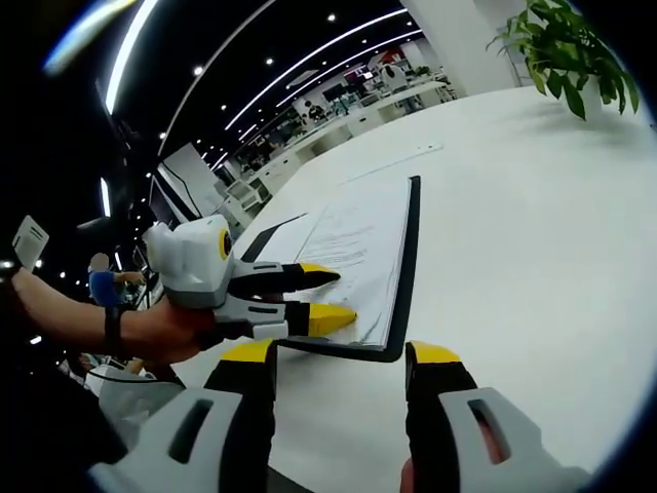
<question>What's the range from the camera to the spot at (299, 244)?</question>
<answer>Roughly 40 centimeters from the viewpoint.</answer>
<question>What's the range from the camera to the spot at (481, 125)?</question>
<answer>Roughly 39 centimeters from the viewpoint.</answer>
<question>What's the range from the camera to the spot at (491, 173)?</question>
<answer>Roughly 25 centimeters from the viewpoint.</answer>
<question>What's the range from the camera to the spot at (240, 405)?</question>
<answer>Roughly 5 centimeters from the viewpoint.</answer>
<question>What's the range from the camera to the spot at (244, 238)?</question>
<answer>Roughly 71 centimeters from the viewpoint.</answer>
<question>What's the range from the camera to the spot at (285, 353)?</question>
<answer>Roughly 23 centimeters from the viewpoint.</answer>
